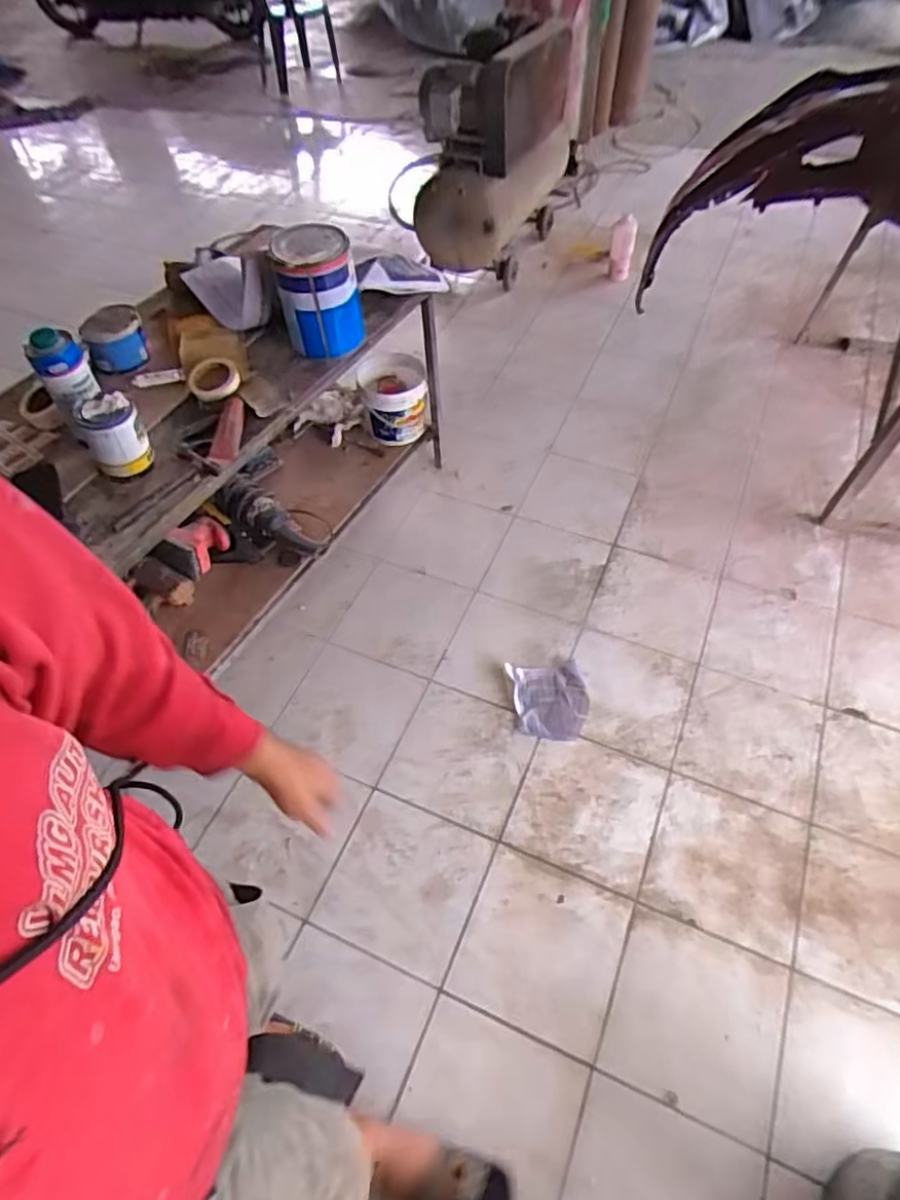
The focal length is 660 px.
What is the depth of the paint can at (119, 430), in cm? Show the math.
Endpoints: (97, 396), (133, 478)
Physical size ≈ 16.1 cm
Size in the image = √((133 - 97)² + (478 - 396)²) = 90 px
Distance from the camera = focal length · physical size / size in the image = 660 · 16.1 / 90 = 118.1 cm
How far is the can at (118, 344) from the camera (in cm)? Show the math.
Endpoints: (114, 304), (114, 376)
Physical size ≈ 14.9 cm
Size in the image = 376 - 304 = 72 px
Distance from the camera = focal length · physical size / size in the image = 660 · 14.9 / 72 = 136.6 cm
